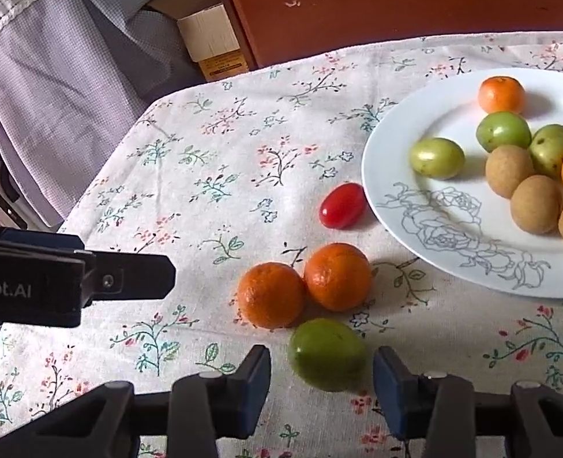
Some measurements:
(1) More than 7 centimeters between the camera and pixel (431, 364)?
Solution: yes
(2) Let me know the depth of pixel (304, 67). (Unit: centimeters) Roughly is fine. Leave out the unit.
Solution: 40
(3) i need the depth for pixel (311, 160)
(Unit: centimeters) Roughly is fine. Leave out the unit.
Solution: 29
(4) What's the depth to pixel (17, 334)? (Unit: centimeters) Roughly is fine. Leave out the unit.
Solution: 27
